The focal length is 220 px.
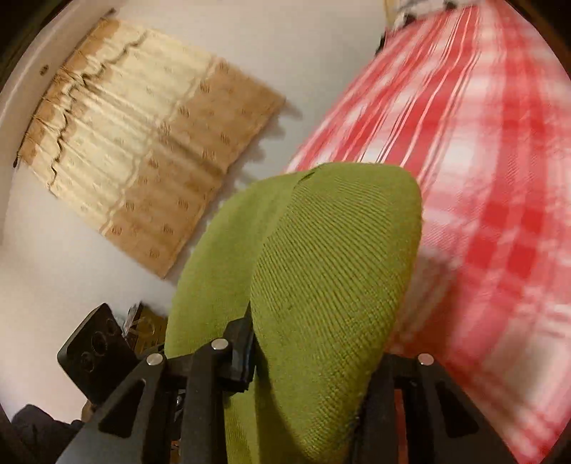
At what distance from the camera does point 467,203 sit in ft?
0.480

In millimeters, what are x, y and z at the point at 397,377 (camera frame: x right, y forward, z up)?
(39, 61, -47)

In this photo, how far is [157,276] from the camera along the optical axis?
1.439m

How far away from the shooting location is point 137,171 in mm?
1136

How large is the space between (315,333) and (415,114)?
1.189 feet

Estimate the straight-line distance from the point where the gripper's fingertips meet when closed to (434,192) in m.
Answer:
0.184

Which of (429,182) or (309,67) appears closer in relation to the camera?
(429,182)

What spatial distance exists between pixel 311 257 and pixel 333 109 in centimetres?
73.8

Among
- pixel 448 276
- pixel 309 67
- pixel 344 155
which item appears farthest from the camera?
pixel 309 67

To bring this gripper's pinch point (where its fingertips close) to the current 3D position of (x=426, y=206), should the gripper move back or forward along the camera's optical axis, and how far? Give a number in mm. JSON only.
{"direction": "forward", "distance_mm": 58}

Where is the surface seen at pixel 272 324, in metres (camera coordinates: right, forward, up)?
(-0.006, 0.080, -0.030)

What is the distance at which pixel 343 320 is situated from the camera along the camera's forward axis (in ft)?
0.204

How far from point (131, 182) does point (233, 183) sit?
0.729 metres

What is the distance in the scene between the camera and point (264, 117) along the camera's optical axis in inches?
49.36

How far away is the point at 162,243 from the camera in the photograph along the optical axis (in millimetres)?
1365

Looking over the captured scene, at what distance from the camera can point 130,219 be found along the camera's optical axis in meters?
1.236

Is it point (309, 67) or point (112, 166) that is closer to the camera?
point (112, 166)

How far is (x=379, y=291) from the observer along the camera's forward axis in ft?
0.202

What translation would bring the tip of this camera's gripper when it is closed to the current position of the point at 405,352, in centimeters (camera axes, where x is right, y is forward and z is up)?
(9.0, 1.0, -4.7)

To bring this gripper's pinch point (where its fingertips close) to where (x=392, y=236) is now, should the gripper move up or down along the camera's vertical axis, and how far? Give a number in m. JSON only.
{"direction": "up", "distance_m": 0.040}

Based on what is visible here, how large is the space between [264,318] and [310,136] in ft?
2.274

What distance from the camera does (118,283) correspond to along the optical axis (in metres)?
1.362

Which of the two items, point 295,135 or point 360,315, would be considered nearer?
point 360,315

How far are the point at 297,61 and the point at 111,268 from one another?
213.0 centimetres

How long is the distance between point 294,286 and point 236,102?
1467mm

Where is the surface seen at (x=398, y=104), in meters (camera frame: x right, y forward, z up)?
(0.210, 0.315, 0.268)

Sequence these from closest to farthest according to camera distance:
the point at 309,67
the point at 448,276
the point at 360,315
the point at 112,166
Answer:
the point at 360,315, the point at 448,276, the point at 112,166, the point at 309,67
